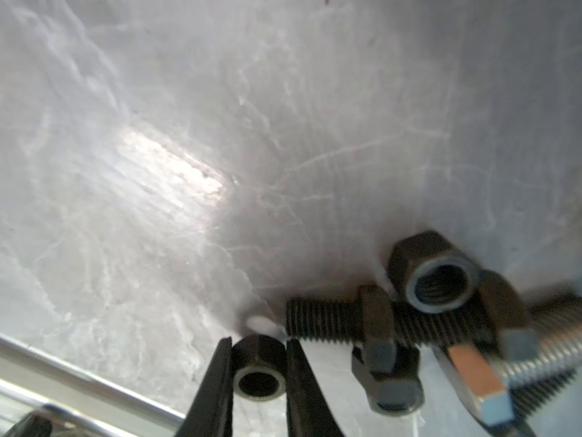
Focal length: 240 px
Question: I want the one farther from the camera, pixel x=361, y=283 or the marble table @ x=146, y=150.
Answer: Pixel x=361, y=283

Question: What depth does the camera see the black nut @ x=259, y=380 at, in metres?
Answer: Approx. 0.096 metres

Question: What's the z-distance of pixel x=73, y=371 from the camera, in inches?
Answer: Approx. 5.6 inches

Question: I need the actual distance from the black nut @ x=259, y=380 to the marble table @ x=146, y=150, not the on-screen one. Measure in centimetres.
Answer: Approx. 8.9 centimetres

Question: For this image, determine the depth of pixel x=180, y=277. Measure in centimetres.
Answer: Approx. 9.1 centimetres

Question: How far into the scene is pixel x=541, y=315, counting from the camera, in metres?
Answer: Approx. 0.092 metres

